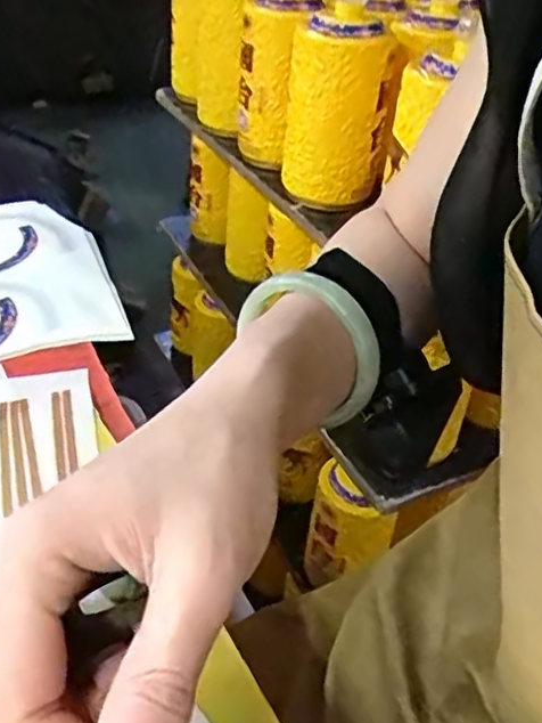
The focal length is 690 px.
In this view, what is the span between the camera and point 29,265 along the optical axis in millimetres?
539

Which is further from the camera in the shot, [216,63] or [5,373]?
[216,63]

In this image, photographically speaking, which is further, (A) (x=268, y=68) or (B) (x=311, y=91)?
(A) (x=268, y=68)

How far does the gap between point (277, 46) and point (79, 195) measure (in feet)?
5.162

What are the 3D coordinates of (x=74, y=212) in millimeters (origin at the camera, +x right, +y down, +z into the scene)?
(-594, -450, 2085)

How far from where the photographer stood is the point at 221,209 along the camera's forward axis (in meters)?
0.959

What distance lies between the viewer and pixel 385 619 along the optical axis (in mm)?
392

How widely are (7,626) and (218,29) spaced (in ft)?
2.351

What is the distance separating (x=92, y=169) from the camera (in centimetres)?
228.1

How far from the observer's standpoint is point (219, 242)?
94.7 cm

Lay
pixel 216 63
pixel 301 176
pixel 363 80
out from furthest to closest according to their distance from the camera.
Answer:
pixel 216 63 → pixel 301 176 → pixel 363 80

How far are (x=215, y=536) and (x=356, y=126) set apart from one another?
491 mm

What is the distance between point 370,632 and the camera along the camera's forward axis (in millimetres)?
392

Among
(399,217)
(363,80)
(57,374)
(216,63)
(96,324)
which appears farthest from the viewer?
(216,63)

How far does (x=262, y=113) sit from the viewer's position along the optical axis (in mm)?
702

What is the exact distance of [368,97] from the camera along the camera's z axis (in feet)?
1.945

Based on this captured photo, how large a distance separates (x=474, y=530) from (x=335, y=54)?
0.396 m

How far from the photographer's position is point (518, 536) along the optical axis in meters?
0.214

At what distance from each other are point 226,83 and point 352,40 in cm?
24.2

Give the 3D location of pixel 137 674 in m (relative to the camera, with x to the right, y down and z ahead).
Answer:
(-0.034, 0.078, 0.179)

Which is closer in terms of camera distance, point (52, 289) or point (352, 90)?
point (52, 289)

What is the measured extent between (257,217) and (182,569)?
0.799 metres

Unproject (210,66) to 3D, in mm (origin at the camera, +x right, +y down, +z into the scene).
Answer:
(-68, -327, 757)
